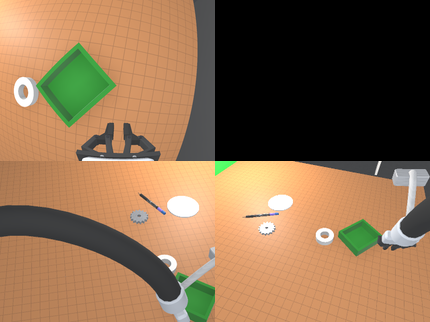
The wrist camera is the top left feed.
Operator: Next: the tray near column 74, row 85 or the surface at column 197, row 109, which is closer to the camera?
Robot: the tray near column 74, row 85
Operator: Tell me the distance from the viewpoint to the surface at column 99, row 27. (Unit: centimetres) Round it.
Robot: roughly 22 cm
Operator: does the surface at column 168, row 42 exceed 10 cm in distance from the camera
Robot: yes
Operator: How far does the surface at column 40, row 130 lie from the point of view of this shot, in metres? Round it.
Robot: roughly 0.22 m
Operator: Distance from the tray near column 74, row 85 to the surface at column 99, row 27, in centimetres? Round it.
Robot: roughly 12 cm
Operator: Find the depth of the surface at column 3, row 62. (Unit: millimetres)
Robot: roughly 225 mm
